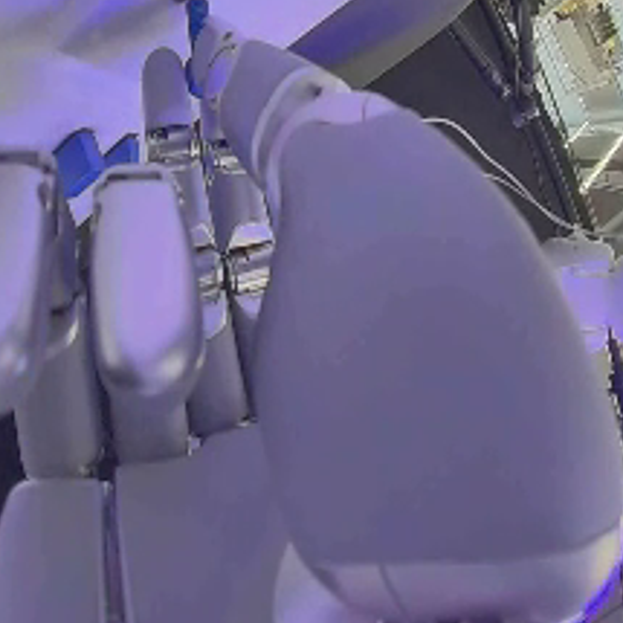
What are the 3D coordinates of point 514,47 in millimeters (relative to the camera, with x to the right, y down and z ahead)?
(374, -364, 579)

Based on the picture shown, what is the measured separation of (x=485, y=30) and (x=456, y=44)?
8.0cm

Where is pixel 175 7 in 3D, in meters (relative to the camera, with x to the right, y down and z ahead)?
(-0.050, -0.084, 0.116)

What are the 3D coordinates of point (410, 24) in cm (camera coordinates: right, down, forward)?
(11.9, -26.7, 39.9)

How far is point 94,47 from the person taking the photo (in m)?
0.108

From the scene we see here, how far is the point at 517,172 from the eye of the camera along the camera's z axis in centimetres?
62.3

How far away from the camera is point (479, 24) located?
1.975 feet

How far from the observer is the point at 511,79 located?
1.961ft

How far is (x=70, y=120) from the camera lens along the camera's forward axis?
0.136 meters

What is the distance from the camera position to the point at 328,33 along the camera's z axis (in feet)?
0.852

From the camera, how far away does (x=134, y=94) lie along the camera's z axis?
154 millimetres

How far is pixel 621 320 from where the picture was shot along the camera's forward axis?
38.7 centimetres

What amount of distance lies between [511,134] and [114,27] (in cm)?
68.6

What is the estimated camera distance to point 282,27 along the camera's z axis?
19.4 cm
